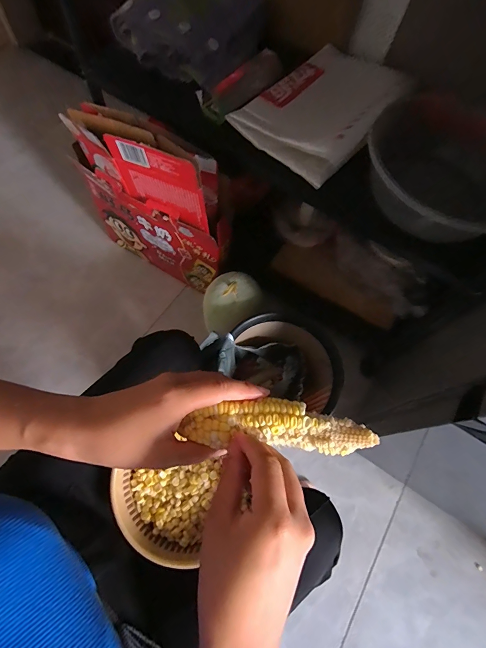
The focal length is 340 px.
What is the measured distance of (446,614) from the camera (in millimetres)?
765

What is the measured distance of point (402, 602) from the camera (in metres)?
0.78

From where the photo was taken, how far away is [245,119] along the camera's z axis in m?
0.66

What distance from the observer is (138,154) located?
62.9cm

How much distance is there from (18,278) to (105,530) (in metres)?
0.95

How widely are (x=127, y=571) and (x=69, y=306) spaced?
0.84 meters

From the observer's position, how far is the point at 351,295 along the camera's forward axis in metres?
0.96

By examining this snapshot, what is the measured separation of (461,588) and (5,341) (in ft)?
4.44

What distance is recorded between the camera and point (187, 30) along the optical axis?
0.71 metres

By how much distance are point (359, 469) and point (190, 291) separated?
26.39 inches

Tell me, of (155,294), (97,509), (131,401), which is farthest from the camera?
(155,294)

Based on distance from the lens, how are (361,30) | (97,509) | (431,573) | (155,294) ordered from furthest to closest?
(155,294), (431,573), (361,30), (97,509)

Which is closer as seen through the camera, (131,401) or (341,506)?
(131,401)

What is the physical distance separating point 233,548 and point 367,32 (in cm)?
95.7

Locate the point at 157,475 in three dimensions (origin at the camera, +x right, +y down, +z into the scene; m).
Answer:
(-0.124, 0.221, 0.496)

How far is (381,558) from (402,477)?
193 mm

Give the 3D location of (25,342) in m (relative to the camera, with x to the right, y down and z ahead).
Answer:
(-0.647, 0.056, 1.006)

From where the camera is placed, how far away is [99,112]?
2.178 feet

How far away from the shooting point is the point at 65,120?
2.185ft

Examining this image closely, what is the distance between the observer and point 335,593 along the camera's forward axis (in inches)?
30.48

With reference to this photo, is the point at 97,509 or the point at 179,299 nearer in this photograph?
the point at 97,509

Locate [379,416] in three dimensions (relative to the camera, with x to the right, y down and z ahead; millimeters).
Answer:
(302, 203, 747)

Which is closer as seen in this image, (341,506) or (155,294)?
(341,506)
